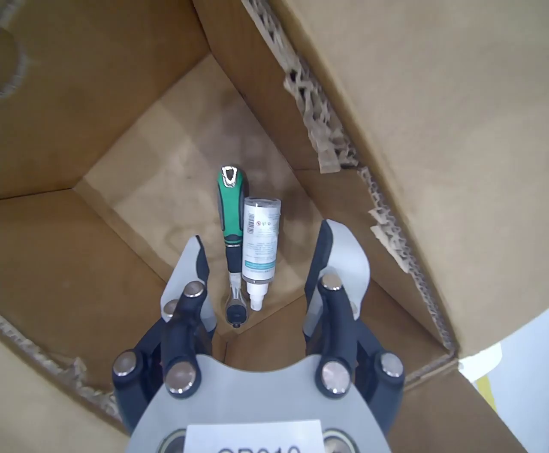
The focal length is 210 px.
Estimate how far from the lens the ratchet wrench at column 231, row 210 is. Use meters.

0.222 meters

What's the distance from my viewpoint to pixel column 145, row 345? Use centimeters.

7.8 centimeters

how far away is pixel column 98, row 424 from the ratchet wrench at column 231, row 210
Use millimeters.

197 millimeters

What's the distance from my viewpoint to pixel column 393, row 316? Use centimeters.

18.5 centimeters

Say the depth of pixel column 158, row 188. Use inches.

9.4 inches

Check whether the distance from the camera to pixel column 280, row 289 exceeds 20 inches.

no

